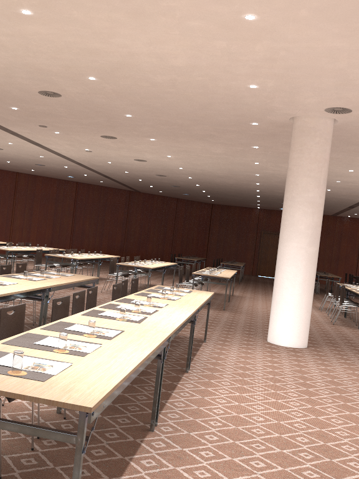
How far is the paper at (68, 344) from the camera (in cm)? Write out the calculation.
Edges: (40, 340), (96, 348)
Physical size ~ 39.5 cm
Size in pixels = sqrt((96 - 40)**2 + (348 - 340)**2) = 57 px
Focal length ~ 550 px
Distance = focal length * physical size / size in pixels = 550 * 39.5 / 57 = 381.1 cm
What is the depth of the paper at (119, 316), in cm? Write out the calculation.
Edges: (100, 313), (142, 320)
Physical size ~ 42.0 cm
Size in pixels = sqrt((142 - 100)**2 + (320 - 313)**2) = 43 px
Distance = focal length * physical size / size in pixels = 550 * 42.0 / 43 = 537.2 cm
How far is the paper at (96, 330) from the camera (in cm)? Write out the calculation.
Edges: (68, 326), (118, 334)
Physical size ~ 40.4 cm
Size in pixels = sqrt((118 - 68)**2 + (334 - 326)**2) = 51 px
Distance = focal length * physical size / size in pixels = 550 * 40.4 / 51 = 435.7 cm
